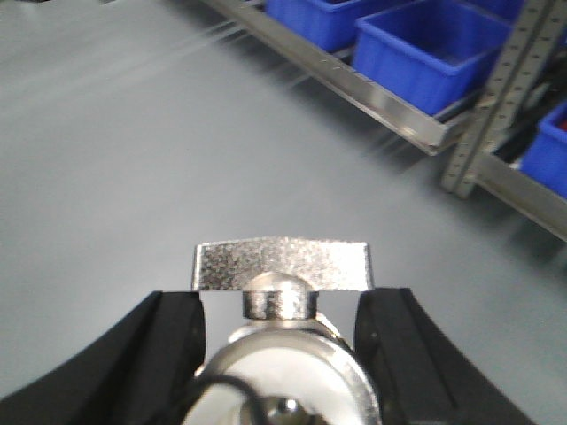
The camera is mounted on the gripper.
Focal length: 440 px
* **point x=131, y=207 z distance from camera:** 1.5 m
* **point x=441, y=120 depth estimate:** 1.3 m
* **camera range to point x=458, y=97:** 1.3 m
